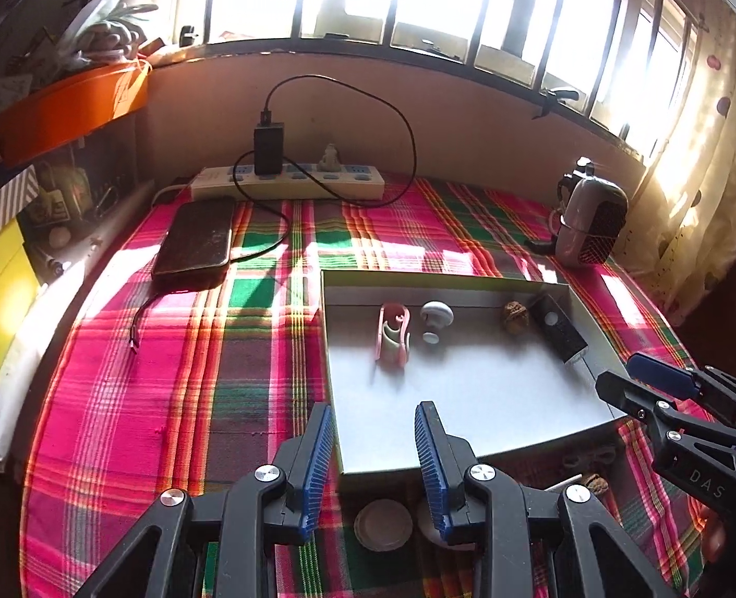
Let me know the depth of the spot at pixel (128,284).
24 centimetres
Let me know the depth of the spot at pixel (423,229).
38 centimetres
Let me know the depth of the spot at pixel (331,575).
11 centimetres
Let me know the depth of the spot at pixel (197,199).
36 centimetres
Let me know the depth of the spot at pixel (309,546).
12 centimetres
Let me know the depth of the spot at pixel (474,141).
50 centimetres
